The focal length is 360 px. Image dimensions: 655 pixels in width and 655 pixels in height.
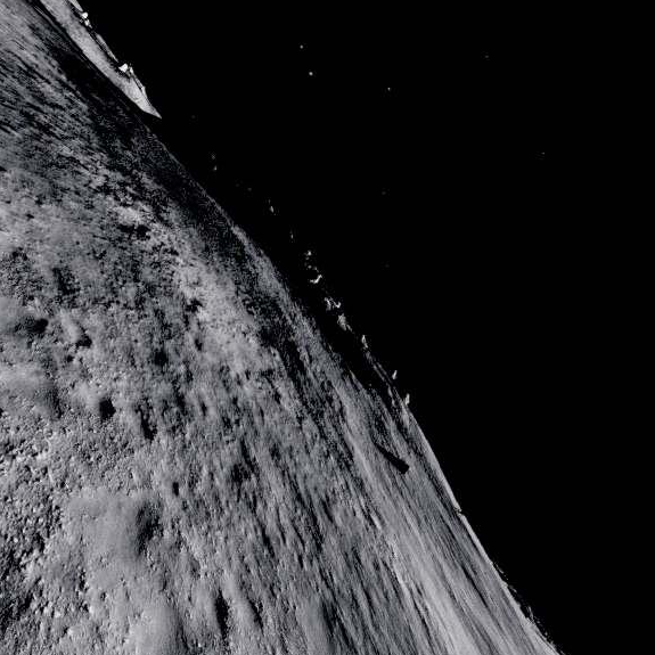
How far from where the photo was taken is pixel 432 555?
29173 millimetres

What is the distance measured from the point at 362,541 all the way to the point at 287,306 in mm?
31177

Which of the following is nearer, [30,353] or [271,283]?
[30,353]

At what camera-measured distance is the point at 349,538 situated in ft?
47.6

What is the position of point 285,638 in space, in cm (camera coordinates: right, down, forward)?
(-83, 602, 694)

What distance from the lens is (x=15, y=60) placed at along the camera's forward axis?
19866mm

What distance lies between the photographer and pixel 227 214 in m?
52.6

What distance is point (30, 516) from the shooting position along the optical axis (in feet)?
14.0

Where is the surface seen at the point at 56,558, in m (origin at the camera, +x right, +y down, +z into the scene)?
(-3.18, 2.71, 4.20)

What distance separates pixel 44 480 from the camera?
4761 millimetres

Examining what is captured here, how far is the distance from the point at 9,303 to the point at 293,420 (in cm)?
1433

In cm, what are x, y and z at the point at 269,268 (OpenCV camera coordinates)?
(-832, -834, 5180)

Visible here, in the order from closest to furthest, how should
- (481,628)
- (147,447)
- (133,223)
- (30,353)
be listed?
(30,353) → (147,447) → (133,223) → (481,628)

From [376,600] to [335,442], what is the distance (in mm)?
12618

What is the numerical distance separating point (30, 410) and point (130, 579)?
9.24 ft

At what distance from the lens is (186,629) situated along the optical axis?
5.10m

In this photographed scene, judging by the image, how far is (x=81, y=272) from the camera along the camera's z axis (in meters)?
9.93

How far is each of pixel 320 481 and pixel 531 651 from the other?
169 ft

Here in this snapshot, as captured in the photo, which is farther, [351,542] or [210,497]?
[351,542]

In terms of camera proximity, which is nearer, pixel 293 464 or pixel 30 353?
pixel 30 353

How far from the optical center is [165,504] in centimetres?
657

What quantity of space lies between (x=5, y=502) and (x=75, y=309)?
17.8 ft

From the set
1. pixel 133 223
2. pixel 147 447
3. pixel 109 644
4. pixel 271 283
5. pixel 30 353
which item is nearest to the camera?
pixel 109 644
